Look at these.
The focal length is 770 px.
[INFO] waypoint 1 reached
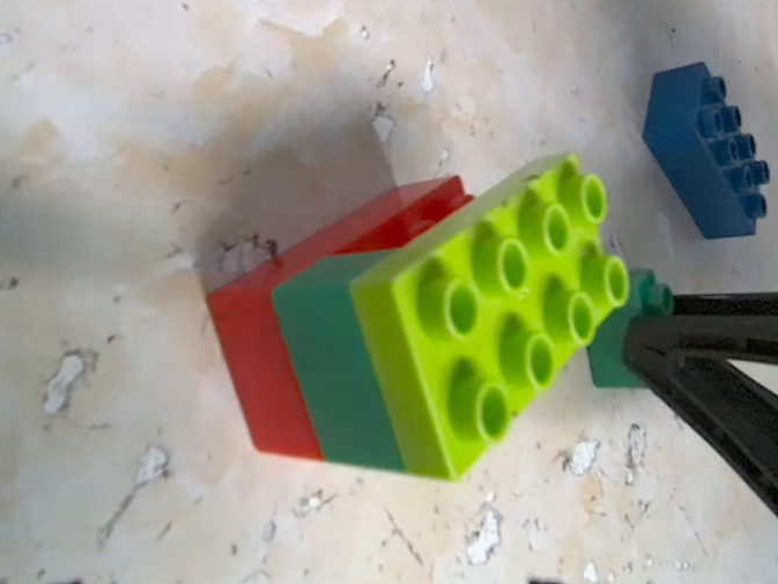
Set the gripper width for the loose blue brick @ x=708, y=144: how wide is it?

roughly 3.3 cm

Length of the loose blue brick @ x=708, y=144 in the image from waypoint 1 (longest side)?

roughly 7.3 cm

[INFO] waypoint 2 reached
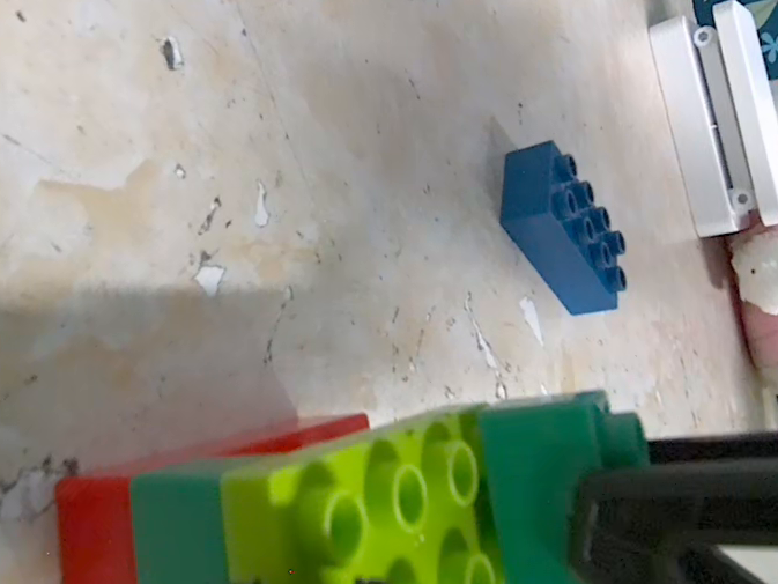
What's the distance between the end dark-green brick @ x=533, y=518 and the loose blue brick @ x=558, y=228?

roughly 15.1 cm

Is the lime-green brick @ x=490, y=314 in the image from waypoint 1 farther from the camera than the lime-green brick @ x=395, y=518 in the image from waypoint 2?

yes

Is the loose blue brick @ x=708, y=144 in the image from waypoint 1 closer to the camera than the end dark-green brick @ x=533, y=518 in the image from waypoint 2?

no

